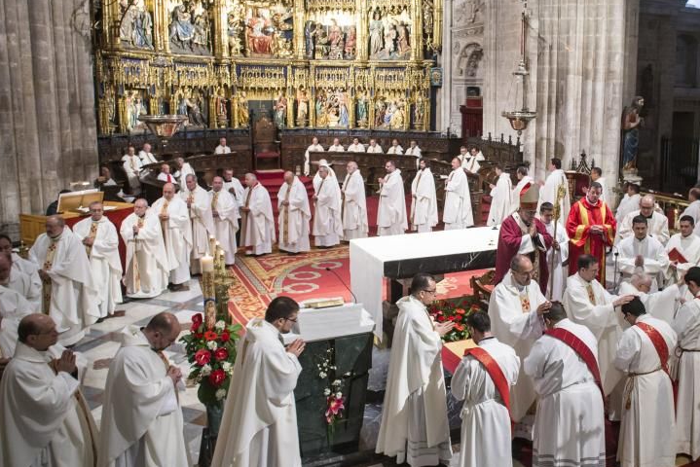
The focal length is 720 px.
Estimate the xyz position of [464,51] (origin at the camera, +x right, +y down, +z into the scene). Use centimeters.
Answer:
(367, -582, 2293)

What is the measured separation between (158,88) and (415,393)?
17.7 m

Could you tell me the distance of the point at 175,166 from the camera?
16393 mm

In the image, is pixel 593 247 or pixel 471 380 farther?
pixel 593 247

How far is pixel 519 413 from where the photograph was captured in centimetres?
655

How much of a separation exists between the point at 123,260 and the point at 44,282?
2477 millimetres

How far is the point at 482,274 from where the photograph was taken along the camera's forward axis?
1093 cm

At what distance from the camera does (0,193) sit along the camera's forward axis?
473 inches

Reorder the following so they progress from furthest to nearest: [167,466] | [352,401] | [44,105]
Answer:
1. [44,105]
2. [352,401]
3. [167,466]

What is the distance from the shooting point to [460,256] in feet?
29.8

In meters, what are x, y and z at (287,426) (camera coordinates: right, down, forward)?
(-0.44, 1.36, 5.13)

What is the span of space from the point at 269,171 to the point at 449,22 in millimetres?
7617

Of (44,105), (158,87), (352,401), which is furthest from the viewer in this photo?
(158,87)

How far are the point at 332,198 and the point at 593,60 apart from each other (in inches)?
240

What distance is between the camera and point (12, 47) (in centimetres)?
1189

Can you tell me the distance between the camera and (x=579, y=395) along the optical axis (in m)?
5.48

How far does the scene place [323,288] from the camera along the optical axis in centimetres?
1180

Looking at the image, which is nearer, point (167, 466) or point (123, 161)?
point (167, 466)

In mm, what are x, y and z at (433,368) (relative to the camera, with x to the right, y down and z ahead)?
(674, 1083, 5783)

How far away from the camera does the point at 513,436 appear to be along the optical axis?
670 centimetres

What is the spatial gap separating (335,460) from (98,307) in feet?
16.6

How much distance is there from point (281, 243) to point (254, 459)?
9501mm

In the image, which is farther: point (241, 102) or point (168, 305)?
point (241, 102)
